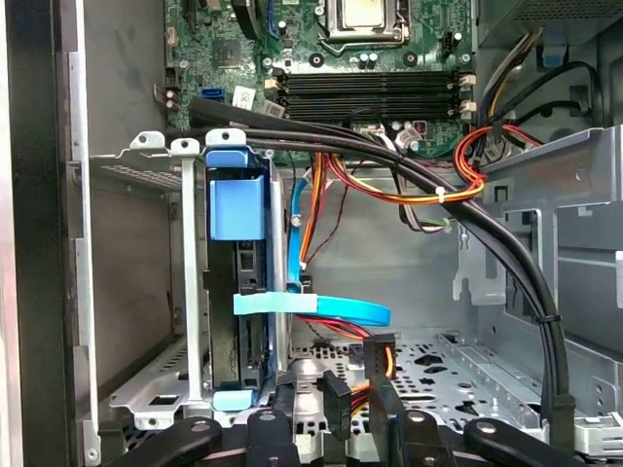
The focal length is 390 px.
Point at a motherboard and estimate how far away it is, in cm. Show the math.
Pixel: (373, 65)
Opposite edges: (165, 79), (473, 79)
Span in pixels = 473 − 165 = 308 px
Actual span ≈ 23.7 cm
Distance = focal length × actual span ÷ span in pixels = 390 × 23.7 ÷ 308 = 30.0 cm
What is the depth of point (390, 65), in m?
0.306
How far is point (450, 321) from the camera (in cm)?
32.6
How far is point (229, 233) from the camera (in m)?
0.167
